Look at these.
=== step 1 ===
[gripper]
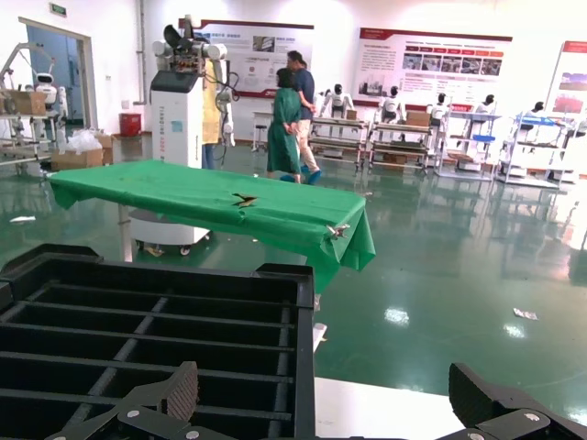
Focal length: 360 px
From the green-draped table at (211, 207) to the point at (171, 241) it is 1.7m.
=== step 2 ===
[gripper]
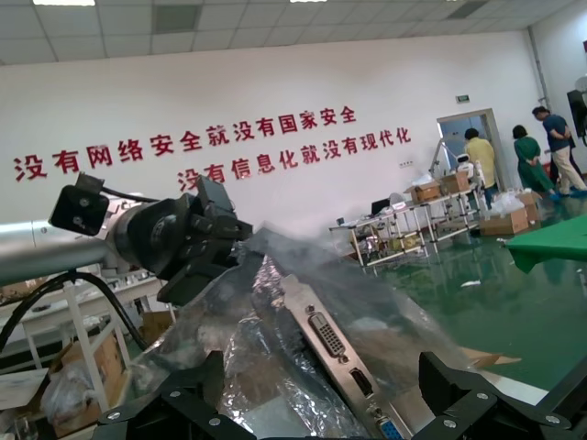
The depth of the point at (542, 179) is 5.3m.
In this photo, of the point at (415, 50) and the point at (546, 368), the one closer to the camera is the point at (546, 368).
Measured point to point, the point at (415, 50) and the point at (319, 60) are 1.7m apart.
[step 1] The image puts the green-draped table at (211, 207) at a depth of 0.8m.
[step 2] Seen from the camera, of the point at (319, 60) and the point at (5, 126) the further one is the point at (319, 60).
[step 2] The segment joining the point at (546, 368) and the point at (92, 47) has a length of 5.1m.
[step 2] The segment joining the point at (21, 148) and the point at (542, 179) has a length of 6.9m.
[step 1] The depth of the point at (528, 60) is 5.5m.
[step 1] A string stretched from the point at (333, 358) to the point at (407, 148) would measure 4.8m.
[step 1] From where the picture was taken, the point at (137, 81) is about 6.8m away.
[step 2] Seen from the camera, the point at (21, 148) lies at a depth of 4.0m.
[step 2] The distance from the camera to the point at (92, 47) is 4.1m.
